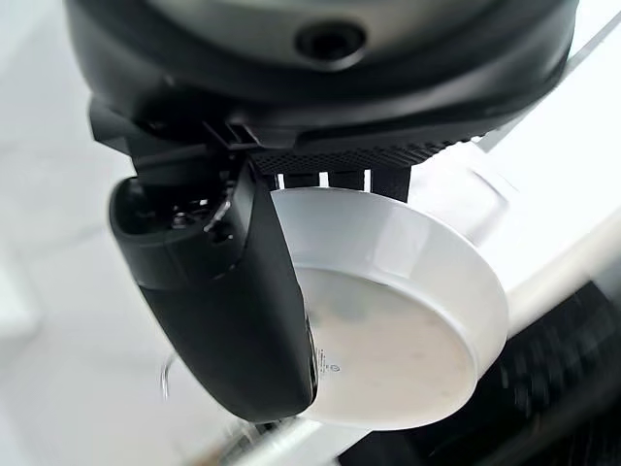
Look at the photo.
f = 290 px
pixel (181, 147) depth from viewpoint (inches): 2
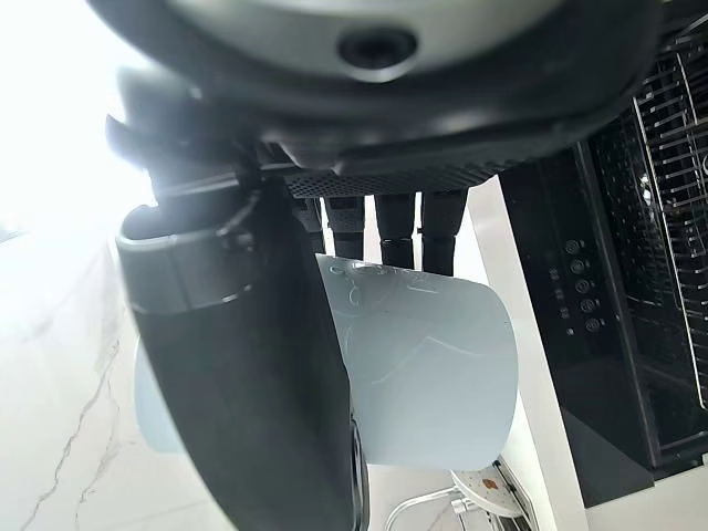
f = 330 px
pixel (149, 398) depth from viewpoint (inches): 4
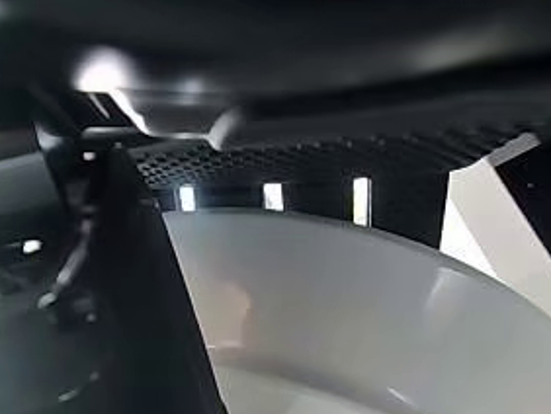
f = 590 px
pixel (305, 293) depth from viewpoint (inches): 5
